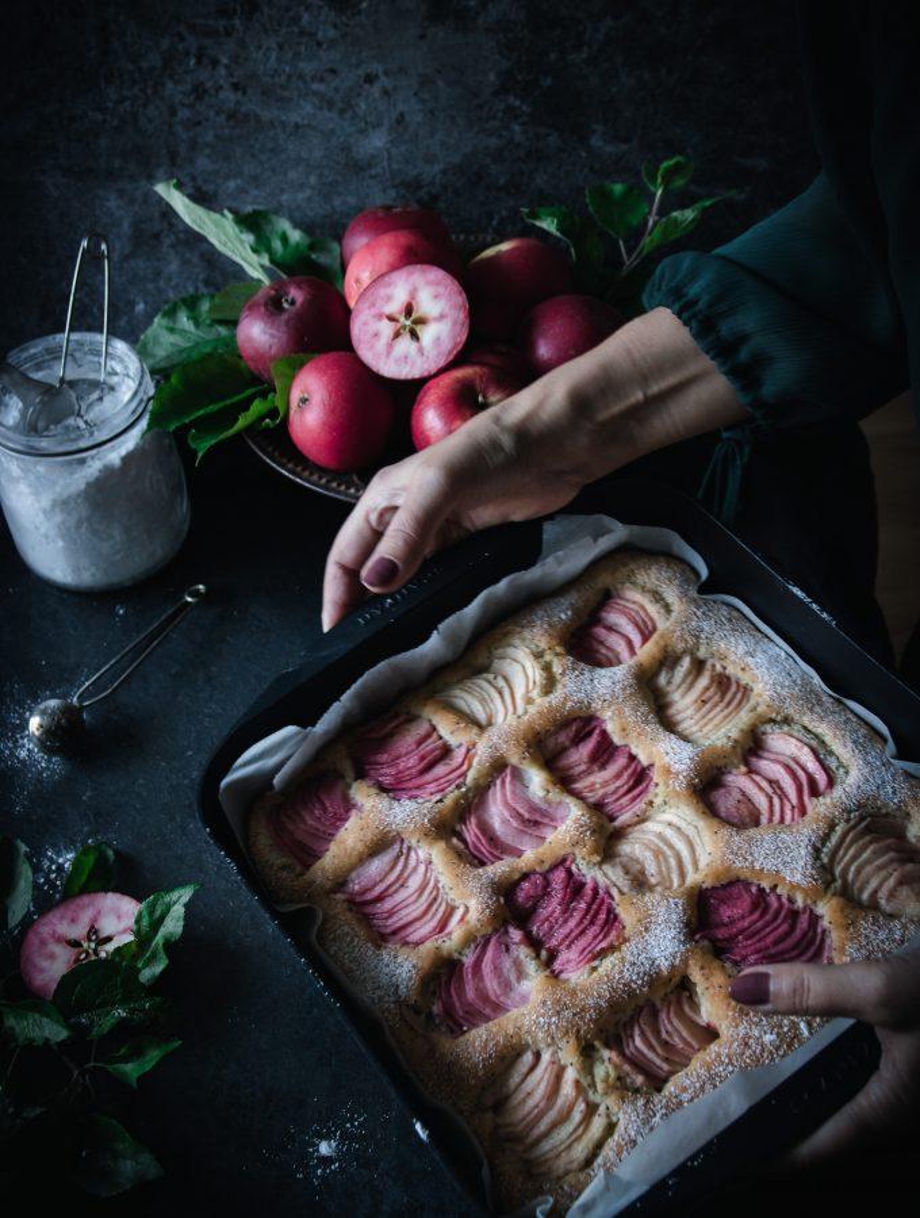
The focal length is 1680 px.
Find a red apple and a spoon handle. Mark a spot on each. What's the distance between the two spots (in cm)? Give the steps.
Red apple: pixel (410, 322), depth ≈ 92.6 cm
Spoon handle: pixel (142, 646), depth ≈ 94.1 cm
Gap across the image ≈ 23.3 cm
Depth gap = 94.1 - 92.6 = 1.5 cm
Straight-line distance = sqrt(gap across the image^2 + depth gap^2) = sqrt(23.3^2 + 1.5^2) = 23.3 cm
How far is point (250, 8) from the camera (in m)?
1.044
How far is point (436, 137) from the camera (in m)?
1.099
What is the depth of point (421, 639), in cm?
86.9
